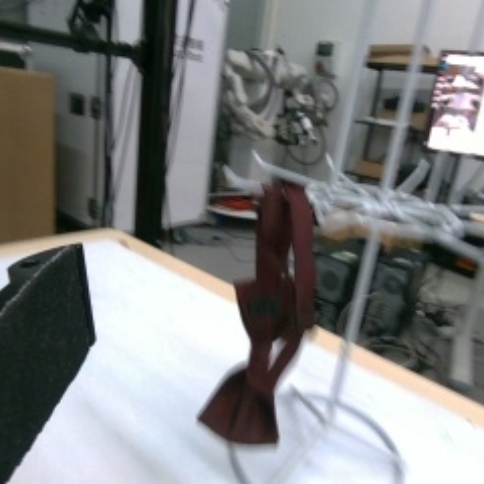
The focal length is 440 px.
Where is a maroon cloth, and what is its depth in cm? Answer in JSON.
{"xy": [285, 212], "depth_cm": 27.1}
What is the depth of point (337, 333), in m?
1.770
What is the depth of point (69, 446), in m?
0.324
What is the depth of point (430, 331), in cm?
202.8
